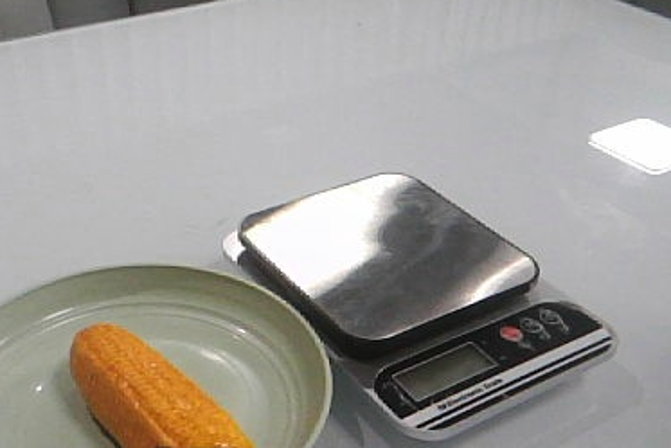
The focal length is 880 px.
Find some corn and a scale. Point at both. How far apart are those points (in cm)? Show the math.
Corn: at (146, 402), depth ≈ 40.1 cm
Scale: at (434, 312), depth ≈ 47.0 cm
Gap in the image plane ≈ 14.9 cm
Depth gap = 47.0 − 40.1 = 6.9 cm
Distance = √(gap in the image plane² + depth gap²) = √(14.9² + 6.9²) = 16.4 cm
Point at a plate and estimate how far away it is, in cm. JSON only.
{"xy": [17, 445], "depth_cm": 42.5}
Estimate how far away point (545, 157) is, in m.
0.69
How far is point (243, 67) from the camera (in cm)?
82.6
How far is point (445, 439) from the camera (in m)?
0.45
